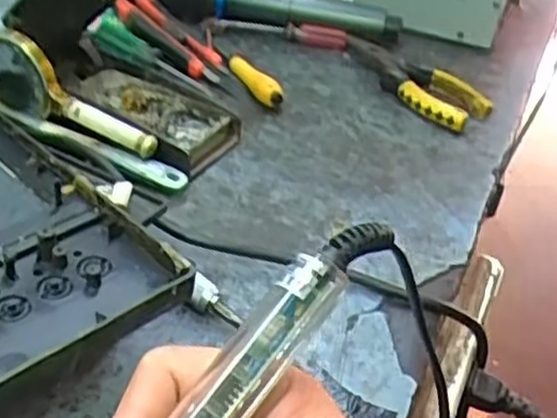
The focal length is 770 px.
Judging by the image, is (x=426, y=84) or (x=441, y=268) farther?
(x=426, y=84)

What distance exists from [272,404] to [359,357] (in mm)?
147

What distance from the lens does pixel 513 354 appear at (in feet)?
5.17

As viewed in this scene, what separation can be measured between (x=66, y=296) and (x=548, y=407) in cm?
133.6

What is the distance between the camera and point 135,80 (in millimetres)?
585

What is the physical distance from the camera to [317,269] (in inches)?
10.18

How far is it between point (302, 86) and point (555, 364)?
3.677ft

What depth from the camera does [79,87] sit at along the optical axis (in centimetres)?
56.8

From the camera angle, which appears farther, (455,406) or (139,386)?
(455,406)

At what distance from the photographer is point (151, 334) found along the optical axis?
0.40m

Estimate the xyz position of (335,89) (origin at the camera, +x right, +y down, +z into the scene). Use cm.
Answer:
(4.9, -10.2, 66.2)

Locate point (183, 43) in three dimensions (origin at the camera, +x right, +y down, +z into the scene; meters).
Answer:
(-0.081, -0.142, 0.662)

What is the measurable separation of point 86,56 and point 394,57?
0.29 metres

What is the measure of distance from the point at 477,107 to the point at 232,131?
22.2 cm

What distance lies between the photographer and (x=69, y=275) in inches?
13.78

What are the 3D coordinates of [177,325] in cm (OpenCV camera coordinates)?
(-5.3, 6.1, 40.6)

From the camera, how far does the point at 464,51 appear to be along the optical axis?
2.621ft

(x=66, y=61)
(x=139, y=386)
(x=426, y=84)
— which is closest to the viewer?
(x=139, y=386)

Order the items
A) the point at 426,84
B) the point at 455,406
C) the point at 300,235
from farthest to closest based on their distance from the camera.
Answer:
1. the point at 426,84
2. the point at 300,235
3. the point at 455,406

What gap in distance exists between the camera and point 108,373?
374 mm

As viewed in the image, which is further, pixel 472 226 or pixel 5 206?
pixel 472 226

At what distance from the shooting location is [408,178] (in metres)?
0.55

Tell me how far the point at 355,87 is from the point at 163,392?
1.515 feet
